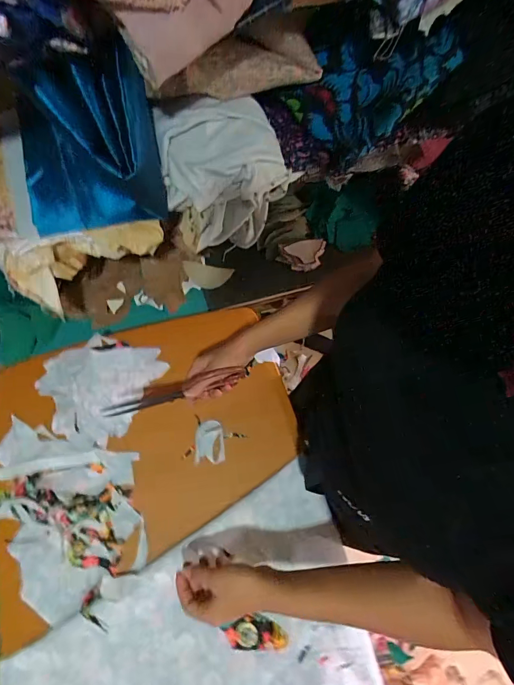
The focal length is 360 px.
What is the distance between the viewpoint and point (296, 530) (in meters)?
0.54

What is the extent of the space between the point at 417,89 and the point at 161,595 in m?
0.82

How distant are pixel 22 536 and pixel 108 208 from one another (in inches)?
19.60

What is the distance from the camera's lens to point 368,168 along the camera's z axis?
1.977ft

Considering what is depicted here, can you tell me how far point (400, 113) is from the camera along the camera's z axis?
20.84 inches

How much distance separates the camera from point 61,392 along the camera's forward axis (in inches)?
23.64

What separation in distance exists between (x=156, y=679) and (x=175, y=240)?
0.72 meters

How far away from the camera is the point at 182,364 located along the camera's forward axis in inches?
24.38

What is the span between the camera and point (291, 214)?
2.647 ft

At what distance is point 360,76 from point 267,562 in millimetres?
729

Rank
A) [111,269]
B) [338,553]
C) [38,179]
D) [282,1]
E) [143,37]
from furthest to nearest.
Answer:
[111,269], [338,553], [38,179], [282,1], [143,37]

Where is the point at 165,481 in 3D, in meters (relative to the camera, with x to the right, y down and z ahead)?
(-0.146, 0.221, 0.568)

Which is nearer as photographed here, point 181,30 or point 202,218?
point 181,30

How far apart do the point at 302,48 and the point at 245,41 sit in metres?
0.09

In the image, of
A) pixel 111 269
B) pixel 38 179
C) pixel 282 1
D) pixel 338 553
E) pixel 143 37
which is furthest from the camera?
pixel 111 269

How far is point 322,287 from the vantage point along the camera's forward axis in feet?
1.56

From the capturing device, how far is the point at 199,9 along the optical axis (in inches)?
13.38

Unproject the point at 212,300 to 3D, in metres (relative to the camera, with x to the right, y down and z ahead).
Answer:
(-0.097, -0.094, 0.789)

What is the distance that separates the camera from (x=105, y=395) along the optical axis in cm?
59.3

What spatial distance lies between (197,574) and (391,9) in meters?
0.68

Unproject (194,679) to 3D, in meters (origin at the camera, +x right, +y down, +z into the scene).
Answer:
(-0.083, 0.450, 0.476)

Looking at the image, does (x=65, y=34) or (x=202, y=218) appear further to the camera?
(x=202, y=218)

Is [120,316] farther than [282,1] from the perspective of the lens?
Yes
